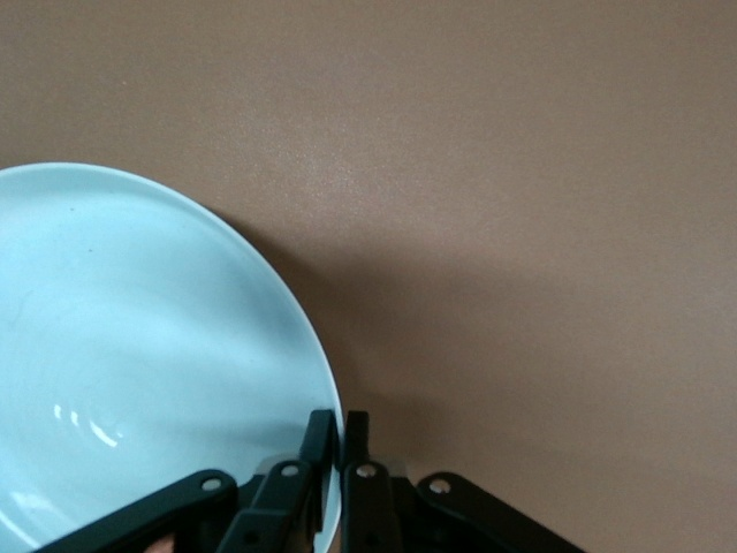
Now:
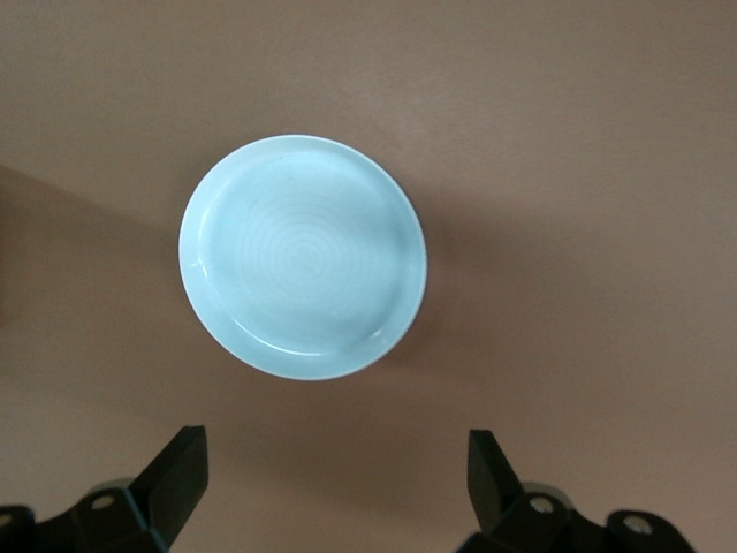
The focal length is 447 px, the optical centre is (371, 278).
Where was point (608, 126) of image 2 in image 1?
[652, 183]
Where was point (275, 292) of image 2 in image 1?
[75, 457]
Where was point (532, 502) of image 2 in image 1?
on the gripper
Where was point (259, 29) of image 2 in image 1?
out of view
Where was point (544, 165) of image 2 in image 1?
[552, 243]
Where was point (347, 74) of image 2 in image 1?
[216, 76]
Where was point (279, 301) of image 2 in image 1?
[82, 474]
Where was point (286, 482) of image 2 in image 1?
out of view
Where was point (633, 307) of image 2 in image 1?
[702, 480]
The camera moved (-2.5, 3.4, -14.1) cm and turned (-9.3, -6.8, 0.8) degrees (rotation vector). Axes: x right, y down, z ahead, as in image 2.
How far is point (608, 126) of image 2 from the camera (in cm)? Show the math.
Same point in image 1: (652, 183)
Lens distortion: small
Corrected for the turn = (652, 183) rotated by (9.3, 6.8, -0.8) degrees = (749, 86)
Parallax in x = 749 - 608 = 141 px
Pixels from centre = 749 - 371 = 378 px
Depth = (focal length * move right - pixels from centre * move ahead) / parallax = (447 * (-2.5) - 378 * (-14.1)) / 141 = (-1117.5 - (-5329.8)) / 141 = 4212.3 / 141 = 29.9 cm
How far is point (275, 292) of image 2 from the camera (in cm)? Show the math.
Same point in image 1: (75, 457)
Lens distortion: small
Corrected for the turn = (75, 457) rotated by (9.3, 6.8, -0.8) degrees = (159, 372)
Parallax in x = 159 - 275 = -116 px
Pixels from centre = 159 - 371 = -212 px
Depth = (focal length * move right - pixels from centre * move ahead) / parallax = (447 * (-2.5) - (-212) * (-14.1)) / (-116) = (-1117.5 - 2989.2) / (-116) = -4106.7 / (-116) = 35.4 cm
